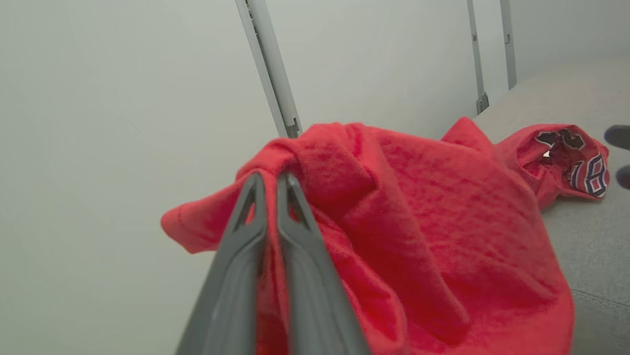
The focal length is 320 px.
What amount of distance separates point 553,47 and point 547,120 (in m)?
0.677

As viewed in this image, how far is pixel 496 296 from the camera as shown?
0.127 meters

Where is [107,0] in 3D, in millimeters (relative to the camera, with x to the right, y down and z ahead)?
(-347, -298, 471)

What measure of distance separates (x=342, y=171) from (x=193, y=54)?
595mm

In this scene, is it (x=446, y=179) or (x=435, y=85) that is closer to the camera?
(x=446, y=179)

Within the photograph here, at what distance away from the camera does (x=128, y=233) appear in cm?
54.6

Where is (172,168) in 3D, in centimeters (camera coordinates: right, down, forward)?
(-27.8, -1.7, 58.8)

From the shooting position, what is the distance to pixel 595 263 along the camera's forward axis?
37.8cm

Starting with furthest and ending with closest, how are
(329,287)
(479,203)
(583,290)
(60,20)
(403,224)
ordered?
(60,20), (583,290), (479,203), (403,224), (329,287)

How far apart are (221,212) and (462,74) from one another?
1.492m

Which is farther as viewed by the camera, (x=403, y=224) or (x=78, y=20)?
(x=78, y=20)

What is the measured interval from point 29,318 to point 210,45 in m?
0.580

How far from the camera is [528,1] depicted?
1.158m

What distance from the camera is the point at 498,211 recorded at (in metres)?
0.128

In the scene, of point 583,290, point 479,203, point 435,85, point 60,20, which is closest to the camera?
point 479,203

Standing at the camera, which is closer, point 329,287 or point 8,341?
point 329,287

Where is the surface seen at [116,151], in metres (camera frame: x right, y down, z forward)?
(-0.349, -0.045, 0.514)

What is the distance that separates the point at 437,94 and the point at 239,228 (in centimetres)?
131.0

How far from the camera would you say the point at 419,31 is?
1.114 m

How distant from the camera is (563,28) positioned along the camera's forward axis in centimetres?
111.9

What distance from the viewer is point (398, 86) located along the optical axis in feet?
3.511

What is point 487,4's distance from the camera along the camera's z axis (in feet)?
4.216

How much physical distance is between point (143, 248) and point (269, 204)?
1.922ft
